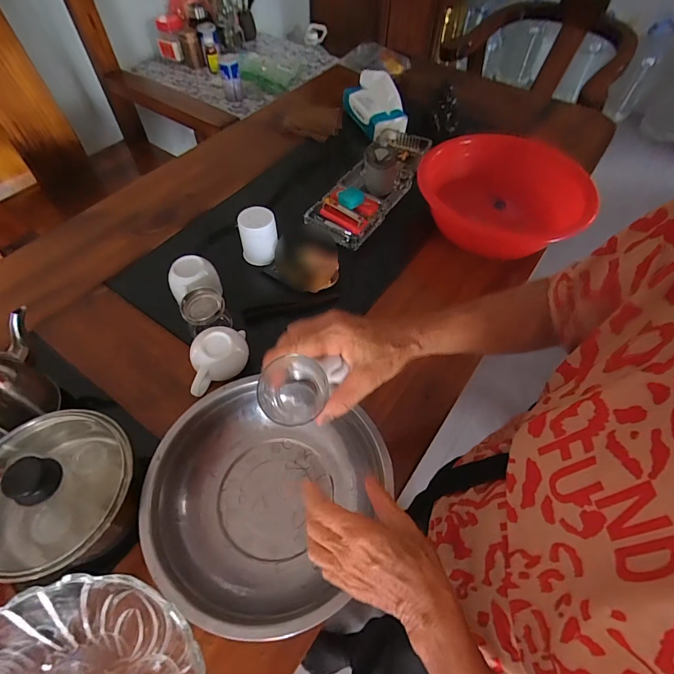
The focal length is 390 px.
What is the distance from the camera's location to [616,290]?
0.994 ft

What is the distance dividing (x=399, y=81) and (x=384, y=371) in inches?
42.71

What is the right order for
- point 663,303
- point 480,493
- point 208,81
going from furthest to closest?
point 208,81 > point 480,493 > point 663,303

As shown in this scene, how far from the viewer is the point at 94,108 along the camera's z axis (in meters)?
1.28

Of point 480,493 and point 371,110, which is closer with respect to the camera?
point 480,493

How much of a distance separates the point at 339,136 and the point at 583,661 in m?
0.97

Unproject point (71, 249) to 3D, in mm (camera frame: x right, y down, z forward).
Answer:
(-487, -161, 712)

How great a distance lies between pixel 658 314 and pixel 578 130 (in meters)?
0.92

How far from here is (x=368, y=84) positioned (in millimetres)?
911

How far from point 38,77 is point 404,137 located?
107.2 cm

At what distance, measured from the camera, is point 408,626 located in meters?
0.29

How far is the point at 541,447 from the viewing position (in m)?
0.29

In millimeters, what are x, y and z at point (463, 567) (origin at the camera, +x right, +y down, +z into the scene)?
(113, 206, 346)

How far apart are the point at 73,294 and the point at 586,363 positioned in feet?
2.57

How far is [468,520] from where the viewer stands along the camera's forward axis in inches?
14.26

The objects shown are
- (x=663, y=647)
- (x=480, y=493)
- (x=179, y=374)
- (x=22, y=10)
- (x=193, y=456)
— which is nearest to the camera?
(x=663, y=647)

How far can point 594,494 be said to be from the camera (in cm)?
24.3

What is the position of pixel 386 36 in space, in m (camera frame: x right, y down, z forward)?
(0.267, -1.632, 2.112)

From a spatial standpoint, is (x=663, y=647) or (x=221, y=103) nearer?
(x=663, y=647)

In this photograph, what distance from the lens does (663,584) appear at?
0.623 feet

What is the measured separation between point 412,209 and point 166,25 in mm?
1299

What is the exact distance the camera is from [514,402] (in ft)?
4.10

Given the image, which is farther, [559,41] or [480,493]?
[559,41]
